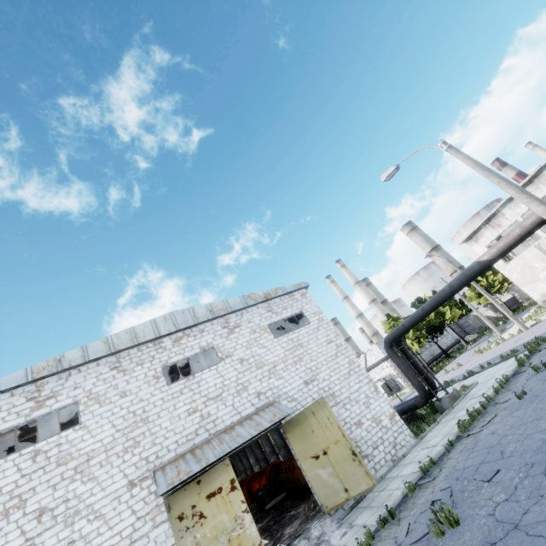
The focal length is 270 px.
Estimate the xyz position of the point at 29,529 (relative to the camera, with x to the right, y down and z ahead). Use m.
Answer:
(-8.35, 8.79, 9.36)

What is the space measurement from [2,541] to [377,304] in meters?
69.5

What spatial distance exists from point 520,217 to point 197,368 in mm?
32967

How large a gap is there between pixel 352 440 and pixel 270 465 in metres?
12.6

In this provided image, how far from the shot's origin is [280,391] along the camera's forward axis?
14.7 metres

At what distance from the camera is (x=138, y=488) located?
423 inches

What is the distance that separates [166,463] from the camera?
11.4 m

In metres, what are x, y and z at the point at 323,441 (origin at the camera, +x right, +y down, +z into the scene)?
(2.31, 7.68, 12.45)

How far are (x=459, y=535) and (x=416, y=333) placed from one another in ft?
126

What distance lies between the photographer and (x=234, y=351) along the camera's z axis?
50.6ft

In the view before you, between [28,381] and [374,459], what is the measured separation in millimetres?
16441

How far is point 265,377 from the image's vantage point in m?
15.0

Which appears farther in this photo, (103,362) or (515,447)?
(103,362)

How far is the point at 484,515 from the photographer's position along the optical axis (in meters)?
6.42

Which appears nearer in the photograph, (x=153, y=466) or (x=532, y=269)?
(x=153, y=466)

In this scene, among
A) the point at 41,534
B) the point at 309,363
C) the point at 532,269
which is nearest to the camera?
the point at 41,534

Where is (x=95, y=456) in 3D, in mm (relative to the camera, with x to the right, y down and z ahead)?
(-7172, 7413, 11008)

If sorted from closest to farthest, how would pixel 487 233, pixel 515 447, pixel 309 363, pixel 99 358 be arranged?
pixel 515 447, pixel 99 358, pixel 309 363, pixel 487 233

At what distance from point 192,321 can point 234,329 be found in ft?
8.13

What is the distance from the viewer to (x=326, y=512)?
11.8m

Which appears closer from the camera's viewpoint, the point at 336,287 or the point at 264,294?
the point at 264,294

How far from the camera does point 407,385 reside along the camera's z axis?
41.3 m

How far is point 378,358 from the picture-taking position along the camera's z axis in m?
46.8
